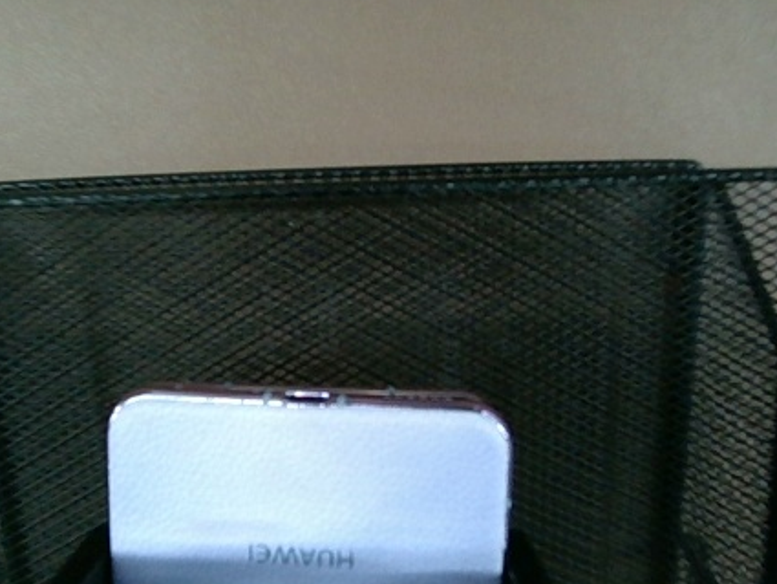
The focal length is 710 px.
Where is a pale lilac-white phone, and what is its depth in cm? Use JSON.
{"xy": [306, 557], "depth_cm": 13.6}
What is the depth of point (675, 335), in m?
0.24
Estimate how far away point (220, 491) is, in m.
0.14
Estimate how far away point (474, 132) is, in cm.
22.6
